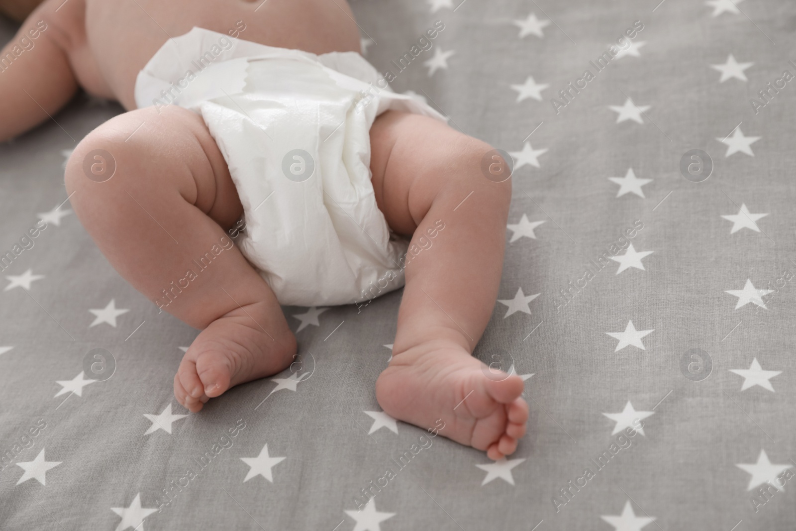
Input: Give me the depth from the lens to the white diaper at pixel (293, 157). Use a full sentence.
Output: The z-distance from the camera to the white diaper at pixel (293, 157) is 0.472 meters.
